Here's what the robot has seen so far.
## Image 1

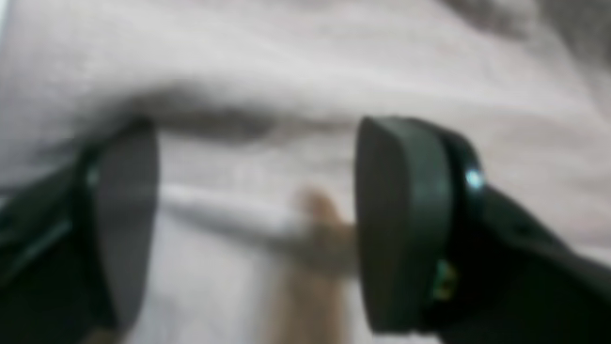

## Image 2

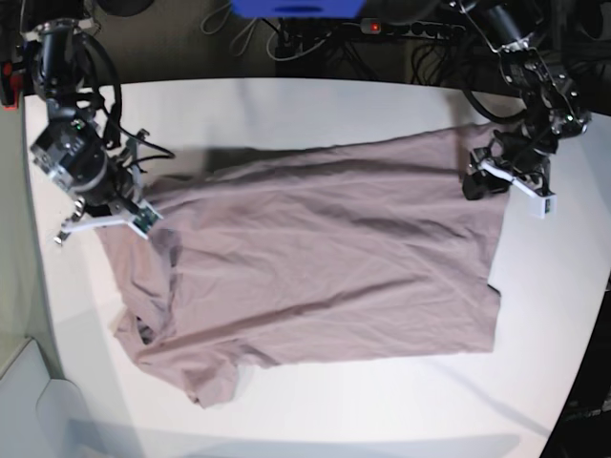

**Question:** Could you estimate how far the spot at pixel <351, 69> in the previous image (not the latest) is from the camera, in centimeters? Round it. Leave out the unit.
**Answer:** 14

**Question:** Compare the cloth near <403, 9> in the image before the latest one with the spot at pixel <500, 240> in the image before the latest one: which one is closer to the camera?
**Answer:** spot at pixel <500, 240> in the image before the latest one

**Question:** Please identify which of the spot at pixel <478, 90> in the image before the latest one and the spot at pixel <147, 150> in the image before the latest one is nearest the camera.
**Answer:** spot at pixel <147, 150> in the image before the latest one

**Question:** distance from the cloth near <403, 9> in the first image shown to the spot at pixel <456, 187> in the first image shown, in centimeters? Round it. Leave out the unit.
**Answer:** 8

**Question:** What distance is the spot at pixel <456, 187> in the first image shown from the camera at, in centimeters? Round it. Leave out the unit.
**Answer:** 9

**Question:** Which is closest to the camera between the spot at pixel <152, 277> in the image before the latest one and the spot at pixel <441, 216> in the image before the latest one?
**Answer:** spot at pixel <441, 216> in the image before the latest one

